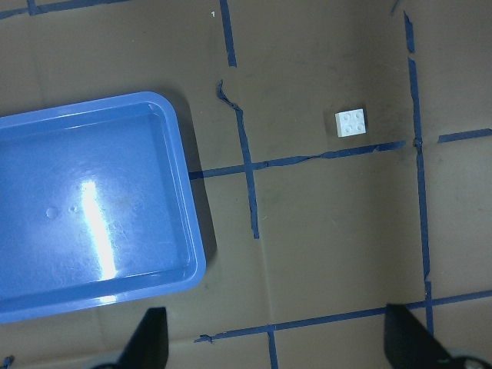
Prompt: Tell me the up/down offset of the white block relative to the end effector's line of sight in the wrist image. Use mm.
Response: up by 103 mm

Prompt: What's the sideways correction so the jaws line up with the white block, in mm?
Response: right by 121 mm

